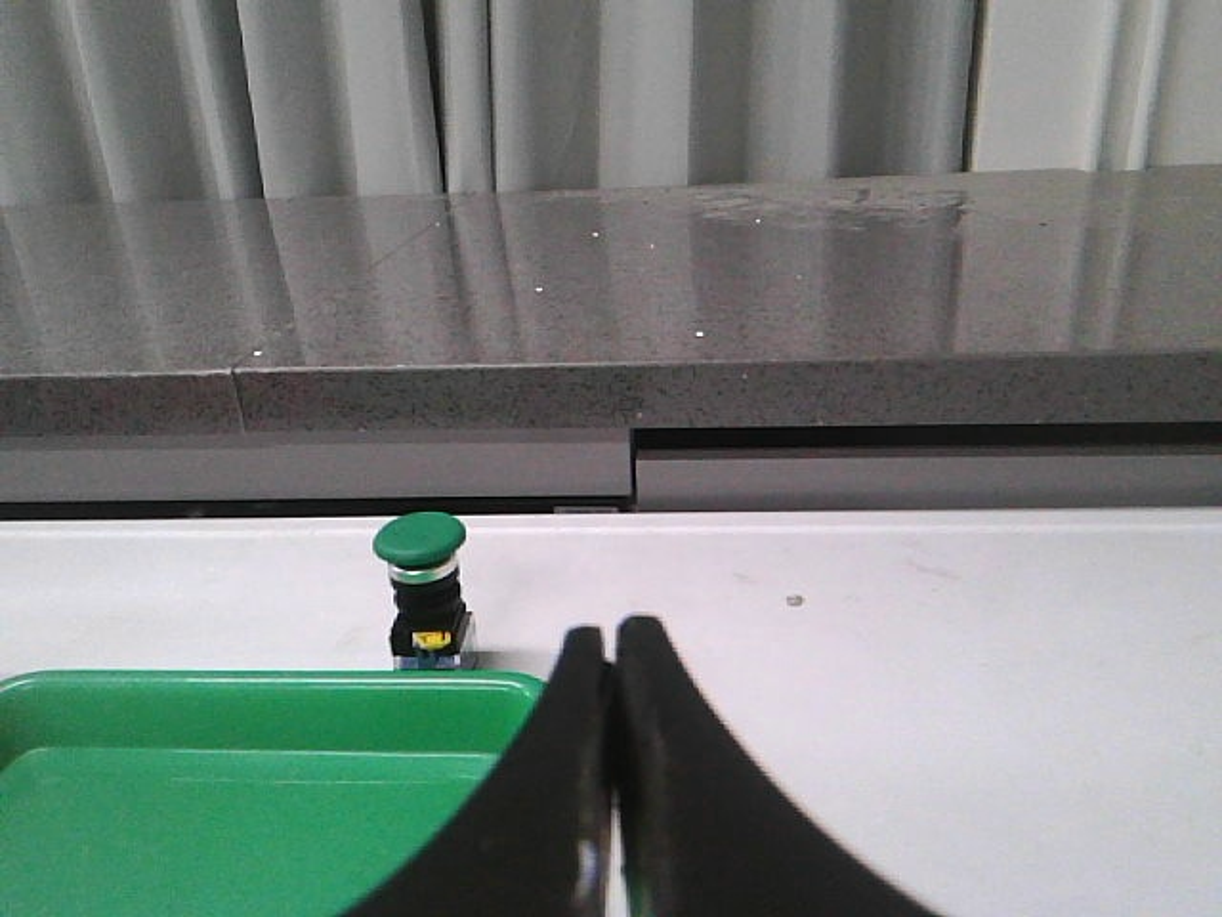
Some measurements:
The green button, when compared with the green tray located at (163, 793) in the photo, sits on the right.
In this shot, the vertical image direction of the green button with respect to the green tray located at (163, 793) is up.
